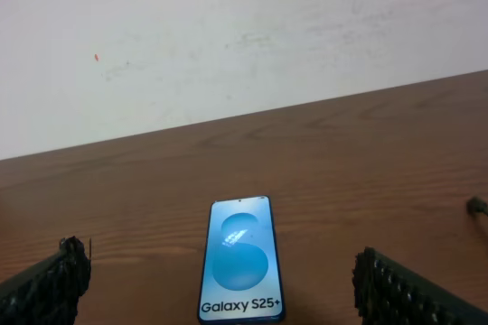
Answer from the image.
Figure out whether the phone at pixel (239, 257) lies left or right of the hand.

Right

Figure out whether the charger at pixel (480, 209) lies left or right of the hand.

Right

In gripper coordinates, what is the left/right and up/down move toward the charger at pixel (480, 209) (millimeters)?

Right 256 mm, down 97 mm

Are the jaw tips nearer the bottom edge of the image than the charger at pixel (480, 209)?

Yes

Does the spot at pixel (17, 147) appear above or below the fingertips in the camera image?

Above

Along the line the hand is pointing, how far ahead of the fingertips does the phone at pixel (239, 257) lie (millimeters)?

About 149 mm

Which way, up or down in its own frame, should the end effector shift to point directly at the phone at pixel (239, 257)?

Down

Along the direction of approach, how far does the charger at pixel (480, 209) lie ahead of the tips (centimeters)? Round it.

About 17 cm

